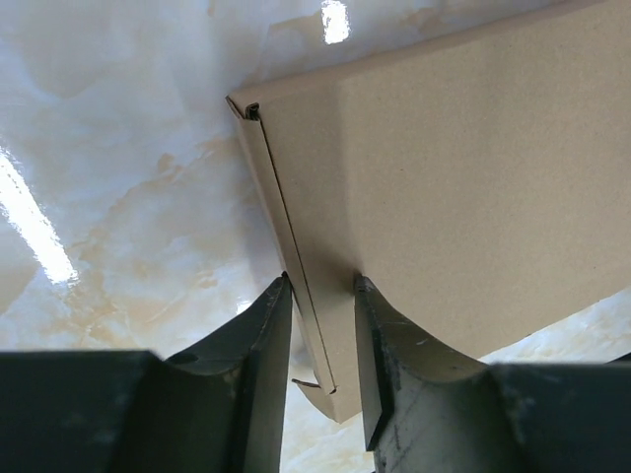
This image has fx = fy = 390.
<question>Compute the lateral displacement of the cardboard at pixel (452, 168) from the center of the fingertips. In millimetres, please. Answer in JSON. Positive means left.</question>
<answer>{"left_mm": -47}</answer>
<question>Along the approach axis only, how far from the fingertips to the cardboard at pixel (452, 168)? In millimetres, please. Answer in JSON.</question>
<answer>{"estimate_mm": 28}</answer>
